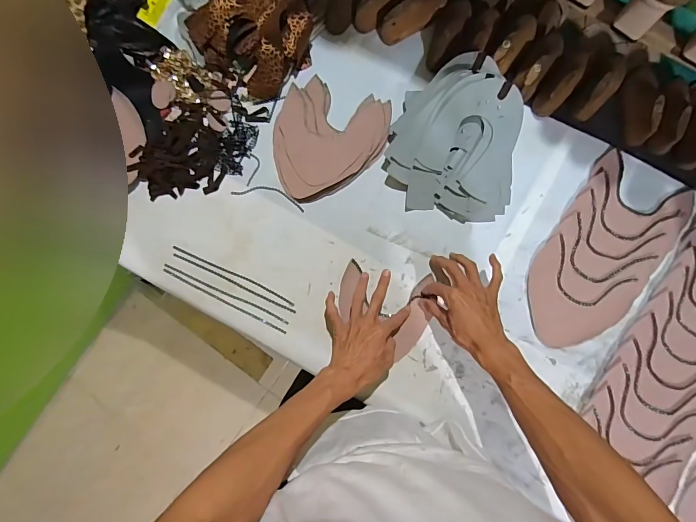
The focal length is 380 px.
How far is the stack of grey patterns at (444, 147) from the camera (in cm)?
61.0
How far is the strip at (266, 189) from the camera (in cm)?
66.7
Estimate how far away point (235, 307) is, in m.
0.637
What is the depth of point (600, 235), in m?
0.620
